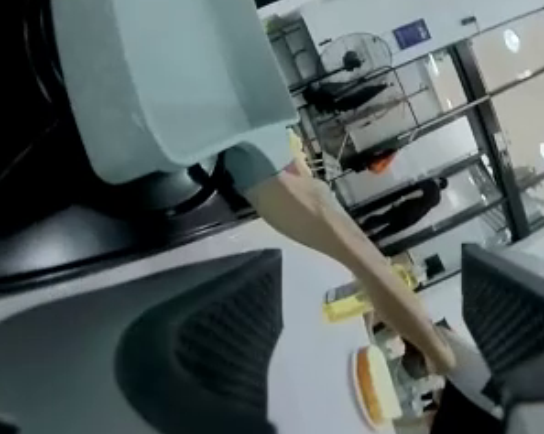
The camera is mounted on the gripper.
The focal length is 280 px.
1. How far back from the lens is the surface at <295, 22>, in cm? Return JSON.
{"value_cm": 268.7}
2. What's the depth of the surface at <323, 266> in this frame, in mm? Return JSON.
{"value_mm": 548}
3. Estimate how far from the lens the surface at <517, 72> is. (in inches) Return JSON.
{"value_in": 98.4}
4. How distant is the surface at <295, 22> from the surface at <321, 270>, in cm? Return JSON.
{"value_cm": 313.1}
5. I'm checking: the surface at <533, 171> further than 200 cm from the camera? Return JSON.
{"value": true}
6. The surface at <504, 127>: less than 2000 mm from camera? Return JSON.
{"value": false}
